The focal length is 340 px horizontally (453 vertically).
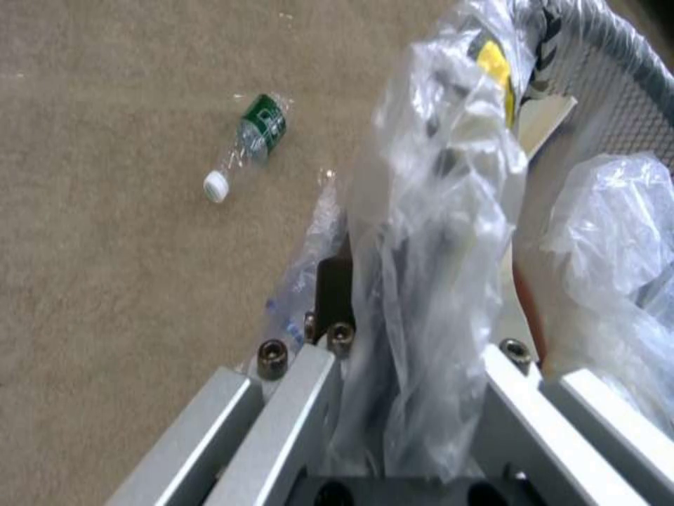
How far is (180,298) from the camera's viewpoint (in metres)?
0.431

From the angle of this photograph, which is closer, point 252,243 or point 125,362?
point 125,362

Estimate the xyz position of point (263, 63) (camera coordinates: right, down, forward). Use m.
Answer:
(-0.123, -0.239, 0.582)

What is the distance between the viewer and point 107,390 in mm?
372

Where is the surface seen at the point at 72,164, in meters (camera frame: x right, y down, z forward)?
(-0.332, -0.082, 0.429)

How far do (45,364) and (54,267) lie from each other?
0.273ft

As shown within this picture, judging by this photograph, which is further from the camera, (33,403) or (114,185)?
(114,185)

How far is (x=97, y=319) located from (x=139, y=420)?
100mm

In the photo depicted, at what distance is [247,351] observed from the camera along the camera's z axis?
0.462 metres

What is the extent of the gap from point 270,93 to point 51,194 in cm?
31.7

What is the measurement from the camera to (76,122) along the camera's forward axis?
445 millimetres

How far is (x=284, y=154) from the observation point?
21.57 inches

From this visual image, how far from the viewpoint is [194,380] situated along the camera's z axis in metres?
0.412

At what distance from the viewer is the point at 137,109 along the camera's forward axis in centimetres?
47.9

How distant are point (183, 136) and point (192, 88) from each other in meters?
0.066

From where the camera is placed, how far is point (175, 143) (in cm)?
48.5

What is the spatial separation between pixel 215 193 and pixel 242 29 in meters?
0.254

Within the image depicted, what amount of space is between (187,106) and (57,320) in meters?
0.269

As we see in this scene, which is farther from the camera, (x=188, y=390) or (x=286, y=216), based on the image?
(x=286, y=216)

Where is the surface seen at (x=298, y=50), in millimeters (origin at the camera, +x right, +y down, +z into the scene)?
(-69, -275, 624)

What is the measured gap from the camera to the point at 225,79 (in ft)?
1.784
